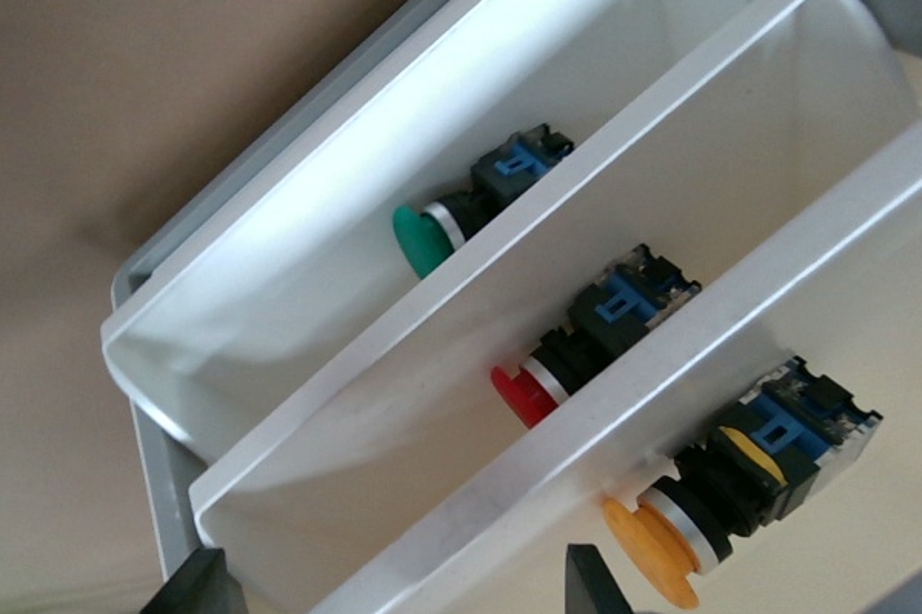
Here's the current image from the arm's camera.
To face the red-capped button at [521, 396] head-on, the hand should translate 4 centimetres right and 4 centimetres up.
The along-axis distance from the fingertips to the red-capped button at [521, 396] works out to 5 centimetres.
